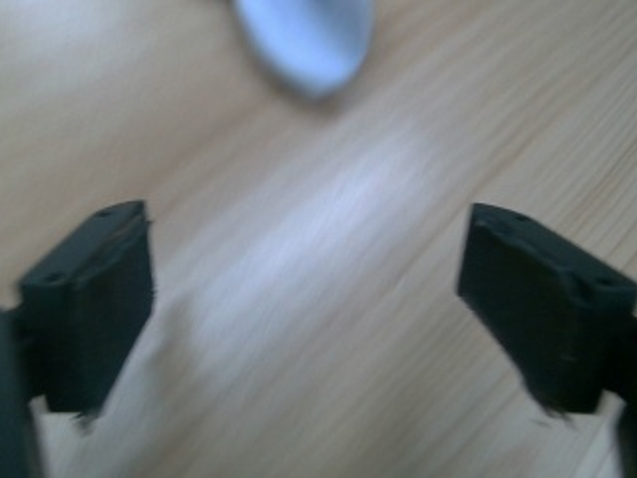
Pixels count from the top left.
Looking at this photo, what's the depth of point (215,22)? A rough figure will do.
179 millimeters.
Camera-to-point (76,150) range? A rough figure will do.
143 millimeters.
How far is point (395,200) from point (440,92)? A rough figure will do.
57 millimeters.
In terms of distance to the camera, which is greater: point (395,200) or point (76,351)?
Point (395,200).
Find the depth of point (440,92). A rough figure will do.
181 millimeters.
